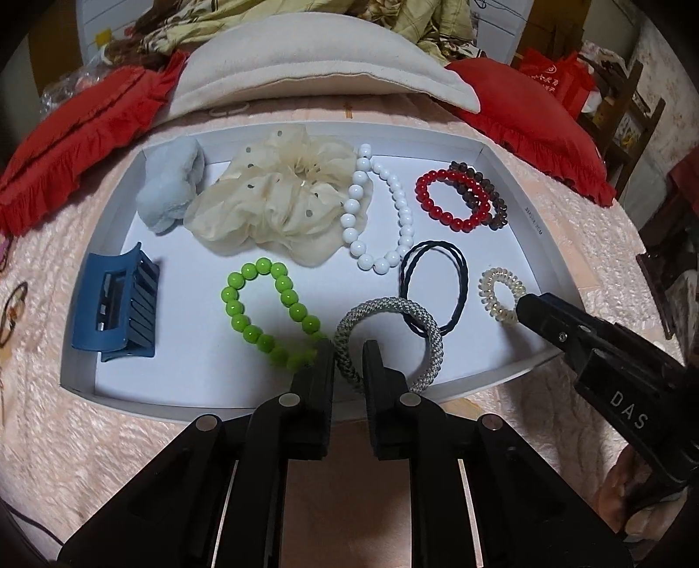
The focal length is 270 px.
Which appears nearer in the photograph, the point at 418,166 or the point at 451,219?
the point at 451,219

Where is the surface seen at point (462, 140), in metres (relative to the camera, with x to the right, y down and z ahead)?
(0.118, -0.146, 0.225)

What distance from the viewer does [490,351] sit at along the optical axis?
148mm

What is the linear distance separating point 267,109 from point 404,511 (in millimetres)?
392

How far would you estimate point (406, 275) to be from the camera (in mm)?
163

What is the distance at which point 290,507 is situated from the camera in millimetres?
97

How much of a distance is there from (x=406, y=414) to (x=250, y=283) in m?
0.114

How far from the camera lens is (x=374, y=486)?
0.352 ft

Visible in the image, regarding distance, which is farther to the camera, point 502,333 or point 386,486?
point 502,333

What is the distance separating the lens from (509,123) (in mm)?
287

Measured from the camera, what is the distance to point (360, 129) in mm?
211

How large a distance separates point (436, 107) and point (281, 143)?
26.5cm

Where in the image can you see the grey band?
[389,341]

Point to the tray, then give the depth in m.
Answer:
(503, 175), 0.209 m

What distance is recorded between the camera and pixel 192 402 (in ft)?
0.378

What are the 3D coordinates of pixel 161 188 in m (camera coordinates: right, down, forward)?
(-0.123, -0.065, 0.140)

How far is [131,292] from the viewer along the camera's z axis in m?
0.112

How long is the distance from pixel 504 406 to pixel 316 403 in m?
0.123

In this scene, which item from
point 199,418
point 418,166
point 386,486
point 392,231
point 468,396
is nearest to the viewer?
point 199,418
